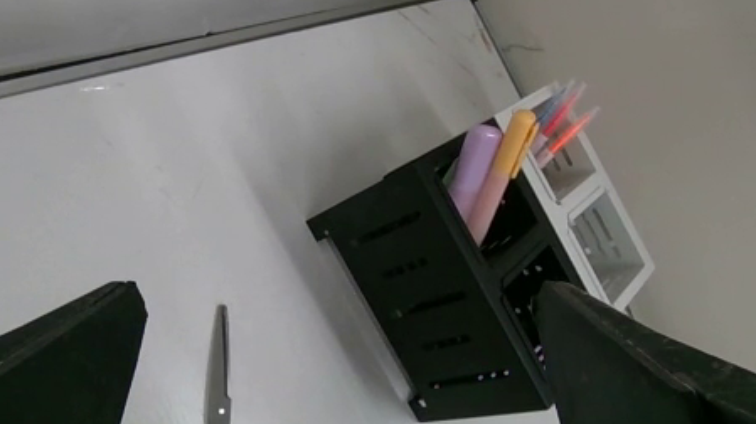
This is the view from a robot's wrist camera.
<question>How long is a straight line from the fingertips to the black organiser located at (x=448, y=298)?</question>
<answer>315 mm</answer>
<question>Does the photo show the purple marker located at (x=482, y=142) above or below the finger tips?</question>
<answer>above</answer>
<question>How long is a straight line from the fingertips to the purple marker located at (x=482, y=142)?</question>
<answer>305 mm</answer>
